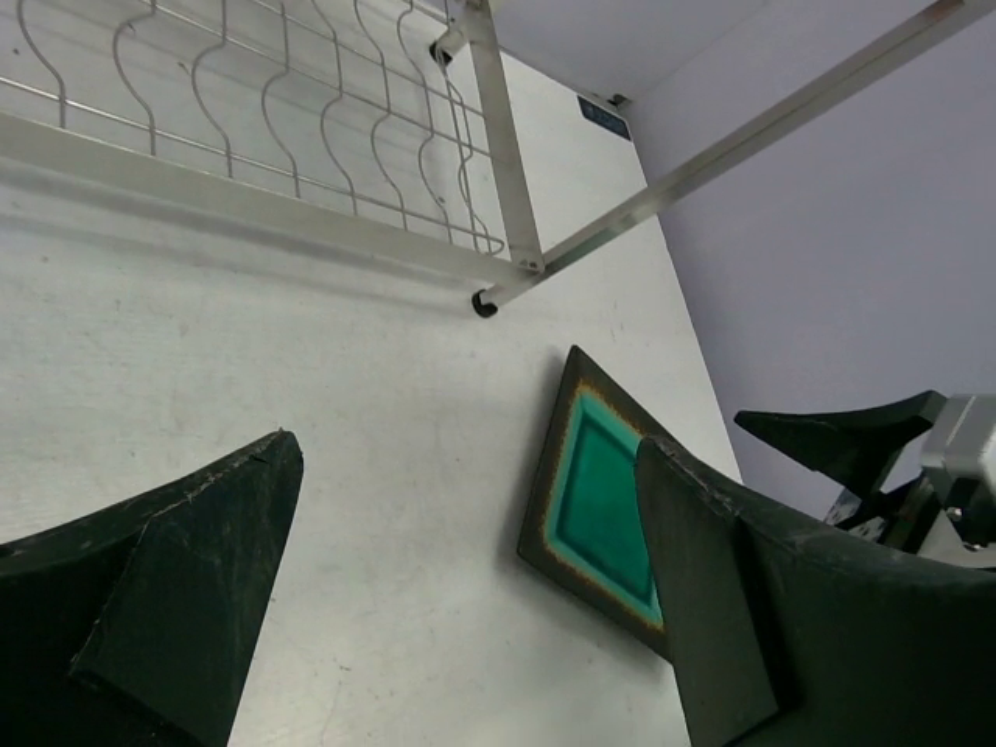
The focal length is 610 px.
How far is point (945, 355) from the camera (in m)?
0.62
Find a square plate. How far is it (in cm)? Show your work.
Pixel: (582, 533)
Opposite edges: (583, 352), (593, 605)
Size in the image = √((593 − 583)² + (605 − 352)²) = 253 px
Real size ≈ 20.9 cm
Distance from the camera = focal length × real size / size in the image = 610 × 20.9 / 253 = 50.4 cm
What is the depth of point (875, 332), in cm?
66.8
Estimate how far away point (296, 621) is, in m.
0.32
